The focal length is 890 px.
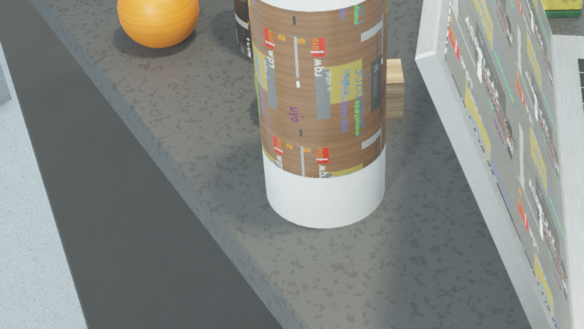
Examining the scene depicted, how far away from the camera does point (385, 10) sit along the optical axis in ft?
1.564

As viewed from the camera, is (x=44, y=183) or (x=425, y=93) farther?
(x=44, y=183)

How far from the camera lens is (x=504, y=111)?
41.6 cm

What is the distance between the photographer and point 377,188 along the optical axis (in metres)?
0.546

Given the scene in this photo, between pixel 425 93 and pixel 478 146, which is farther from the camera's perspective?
pixel 425 93

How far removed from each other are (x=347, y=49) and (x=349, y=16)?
1.9cm

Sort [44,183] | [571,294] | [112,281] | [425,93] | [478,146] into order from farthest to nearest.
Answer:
[112,281]
[44,183]
[425,93]
[571,294]
[478,146]

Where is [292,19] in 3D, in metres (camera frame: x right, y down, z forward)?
(0.001, -0.074, 0.454)

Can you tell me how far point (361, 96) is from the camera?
49.0 centimetres

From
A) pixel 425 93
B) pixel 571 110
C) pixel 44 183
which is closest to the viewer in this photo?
pixel 571 110

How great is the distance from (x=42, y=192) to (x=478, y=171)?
1732mm

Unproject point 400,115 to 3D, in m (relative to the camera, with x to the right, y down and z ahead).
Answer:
(0.076, -0.034, 0.625)

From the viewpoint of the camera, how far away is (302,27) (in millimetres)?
455

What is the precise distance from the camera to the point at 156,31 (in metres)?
0.682

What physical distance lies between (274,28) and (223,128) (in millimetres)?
174

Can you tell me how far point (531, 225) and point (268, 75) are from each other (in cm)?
16.4

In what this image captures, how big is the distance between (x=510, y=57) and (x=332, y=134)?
0.105 meters

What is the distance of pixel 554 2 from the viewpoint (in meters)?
0.709

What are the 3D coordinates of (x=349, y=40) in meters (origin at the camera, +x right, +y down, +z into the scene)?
(0.030, -0.064, 0.463)

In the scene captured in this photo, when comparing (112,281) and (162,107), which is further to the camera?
(112,281)

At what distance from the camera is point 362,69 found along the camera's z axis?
1.572 feet

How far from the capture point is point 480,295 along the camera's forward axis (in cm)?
49.5

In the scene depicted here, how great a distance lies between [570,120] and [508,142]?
0.207m
